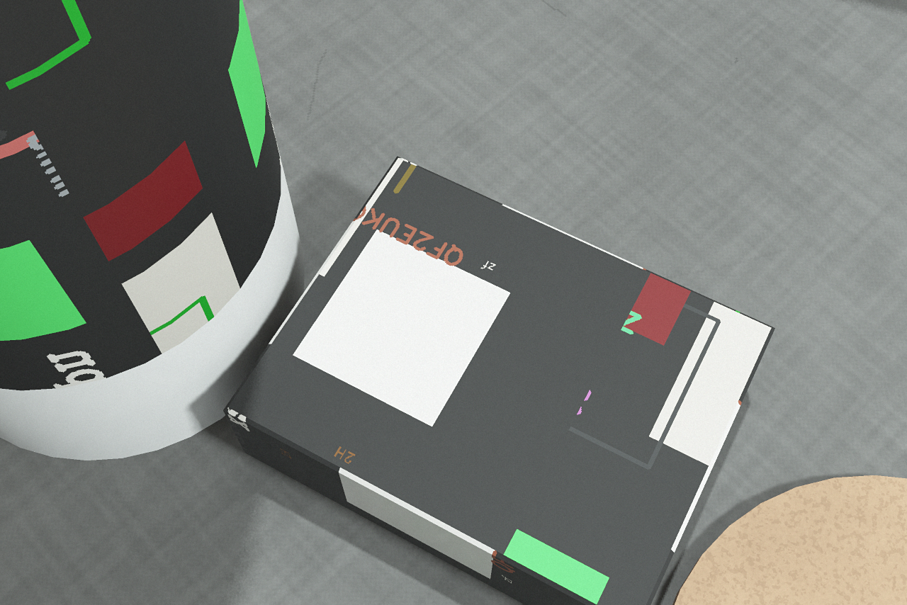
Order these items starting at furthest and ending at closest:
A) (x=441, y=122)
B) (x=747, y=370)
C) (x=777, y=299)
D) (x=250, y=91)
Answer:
1. (x=441, y=122)
2. (x=777, y=299)
3. (x=747, y=370)
4. (x=250, y=91)

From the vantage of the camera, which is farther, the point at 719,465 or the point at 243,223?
the point at 719,465

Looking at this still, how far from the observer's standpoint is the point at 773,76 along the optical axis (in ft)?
0.929

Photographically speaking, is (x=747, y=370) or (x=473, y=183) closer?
(x=747, y=370)

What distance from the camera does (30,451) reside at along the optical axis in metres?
0.236

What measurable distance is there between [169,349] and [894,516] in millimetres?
152

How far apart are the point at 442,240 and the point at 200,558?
8.4cm

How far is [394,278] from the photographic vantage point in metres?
0.225

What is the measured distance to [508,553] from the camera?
199 mm

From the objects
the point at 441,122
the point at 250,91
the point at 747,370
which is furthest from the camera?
the point at 441,122

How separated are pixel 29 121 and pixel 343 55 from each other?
0.511ft

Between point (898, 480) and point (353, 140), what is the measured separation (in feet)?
0.495

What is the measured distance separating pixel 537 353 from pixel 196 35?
95mm

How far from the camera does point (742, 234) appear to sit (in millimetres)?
261

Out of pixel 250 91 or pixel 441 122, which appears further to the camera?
pixel 441 122

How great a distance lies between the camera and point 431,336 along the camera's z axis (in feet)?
0.718

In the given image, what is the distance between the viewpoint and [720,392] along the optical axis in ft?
0.700

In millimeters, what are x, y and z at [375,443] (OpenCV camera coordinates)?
(-15, 27, 208)

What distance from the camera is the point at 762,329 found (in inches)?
8.65

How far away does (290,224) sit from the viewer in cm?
23.3

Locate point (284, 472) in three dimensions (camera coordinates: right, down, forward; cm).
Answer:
(-3.6, 3.7, 23.1)

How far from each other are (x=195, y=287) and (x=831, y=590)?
0.140m

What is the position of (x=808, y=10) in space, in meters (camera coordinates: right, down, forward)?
(0.097, -0.080, 0.294)
